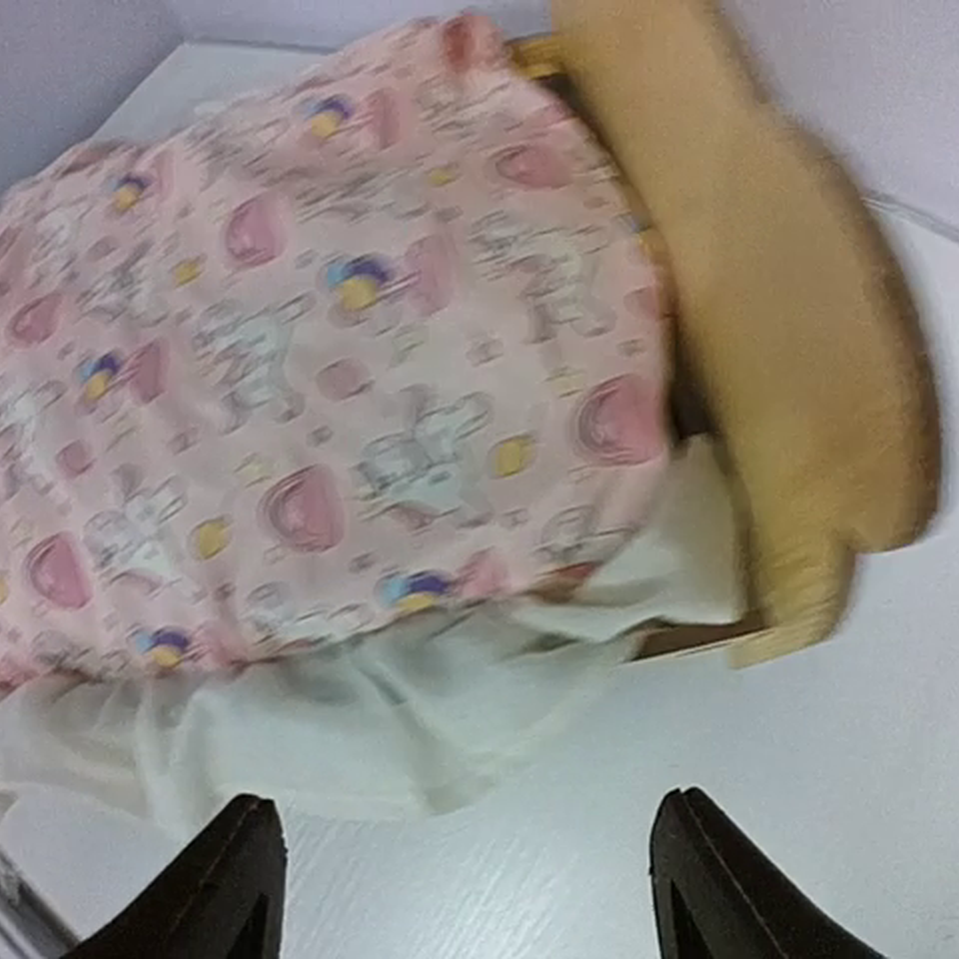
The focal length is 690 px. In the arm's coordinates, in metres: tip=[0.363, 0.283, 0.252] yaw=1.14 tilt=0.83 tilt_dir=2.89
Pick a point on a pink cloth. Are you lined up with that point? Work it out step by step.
Pink cloth: pixel (312, 360)
Spot straight below the gripper: (569, 751)
Offset right in the image ≈ -0.077 m
Offset up in the image ≈ 0.146 m
Image right, in the arm's axes = (cos(yaw), sin(yaw)) = (cos(1.14), sin(1.14)) = (0.418, 0.909)
Image up, in the arm's axes = (-sin(yaw), cos(yaw)) = (-0.909, 0.418)
Move = offset right · image right + offset up · image up = -0.077 · (0.418, 0.909) + 0.146 · (-0.909, 0.418) = (-0.165, -0.009) m
Goal = tip + move = (0.363, 0.283) + (-0.165, -0.009) = (0.198, 0.274) m
Length of the move = √((-0.165)² + (-0.009)²) = 0.165 m
Lined up (within 0.02 m)? 0.165 ≥ 0.02, so no
